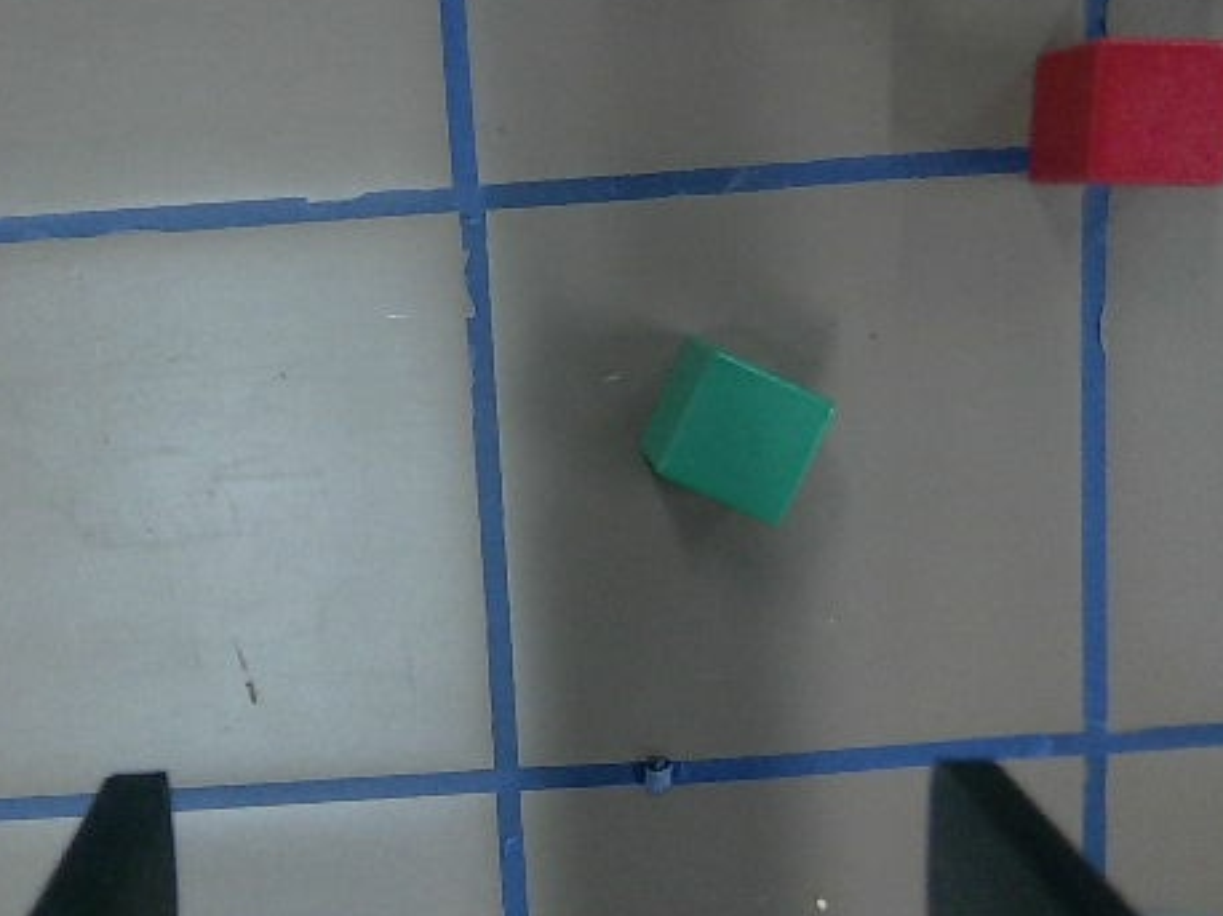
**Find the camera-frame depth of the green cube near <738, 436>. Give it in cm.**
about 44.3 cm

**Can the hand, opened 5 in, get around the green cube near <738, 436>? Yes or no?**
yes

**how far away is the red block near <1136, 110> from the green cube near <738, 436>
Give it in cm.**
about 17.4 cm

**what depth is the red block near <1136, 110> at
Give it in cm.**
about 42.5 cm

